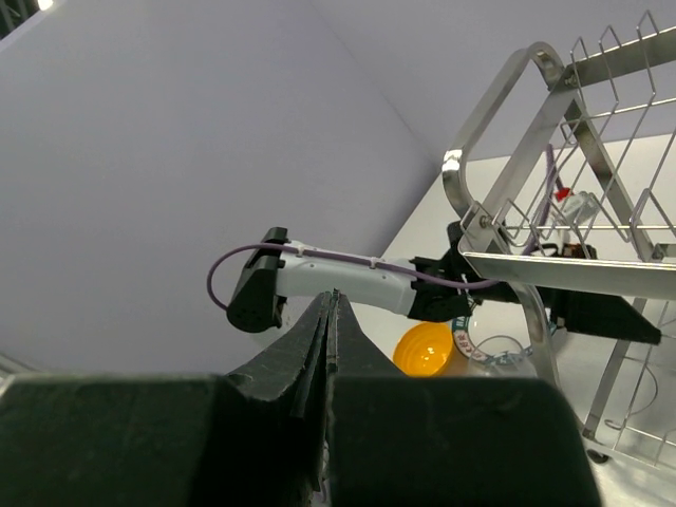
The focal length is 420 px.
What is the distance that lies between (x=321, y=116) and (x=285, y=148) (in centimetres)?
13.5

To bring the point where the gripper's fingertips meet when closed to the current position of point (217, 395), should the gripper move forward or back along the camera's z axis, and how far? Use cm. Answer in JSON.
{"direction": "back", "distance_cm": 11.5}

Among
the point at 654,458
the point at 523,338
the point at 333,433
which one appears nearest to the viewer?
the point at 333,433

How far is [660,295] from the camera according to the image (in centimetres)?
23.7

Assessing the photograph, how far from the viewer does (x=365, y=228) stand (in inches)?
45.14

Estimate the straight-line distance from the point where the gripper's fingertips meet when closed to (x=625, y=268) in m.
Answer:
0.19

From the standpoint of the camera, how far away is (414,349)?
0.78 metres

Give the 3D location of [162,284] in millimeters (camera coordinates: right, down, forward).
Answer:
(-392, 71, 880)

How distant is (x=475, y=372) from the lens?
0.69 meters

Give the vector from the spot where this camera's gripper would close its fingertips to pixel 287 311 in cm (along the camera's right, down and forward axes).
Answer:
(-8.1, 7.0, 46.7)

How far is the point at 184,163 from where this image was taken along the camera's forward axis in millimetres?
893

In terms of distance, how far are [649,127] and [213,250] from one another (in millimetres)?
910

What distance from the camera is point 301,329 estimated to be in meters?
0.11

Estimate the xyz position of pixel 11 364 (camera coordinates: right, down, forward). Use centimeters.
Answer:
(-59.5, 20.2, 72.8)

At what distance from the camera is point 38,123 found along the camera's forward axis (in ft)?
2.49

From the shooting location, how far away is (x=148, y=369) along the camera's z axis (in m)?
0.87

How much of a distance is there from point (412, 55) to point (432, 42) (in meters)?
0.07

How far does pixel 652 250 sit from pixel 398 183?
726 millimetres

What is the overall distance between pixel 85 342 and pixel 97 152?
0.37 meters

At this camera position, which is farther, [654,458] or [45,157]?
[45,157]

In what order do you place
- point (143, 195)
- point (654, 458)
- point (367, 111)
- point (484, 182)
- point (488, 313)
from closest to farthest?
point (654, 458), point (488, 313), point (143, 195), point (484, 182), point (367, 111)

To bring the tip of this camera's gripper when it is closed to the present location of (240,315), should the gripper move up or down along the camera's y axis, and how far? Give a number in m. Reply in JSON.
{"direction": "down", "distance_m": 0.066}

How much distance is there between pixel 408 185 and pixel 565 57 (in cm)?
53.3

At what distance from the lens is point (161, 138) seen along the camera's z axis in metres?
0.87

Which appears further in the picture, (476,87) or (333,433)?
(476,87)

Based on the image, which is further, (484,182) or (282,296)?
(484,182)

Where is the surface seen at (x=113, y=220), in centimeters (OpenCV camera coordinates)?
(-46.7, -6.2, 82.6)
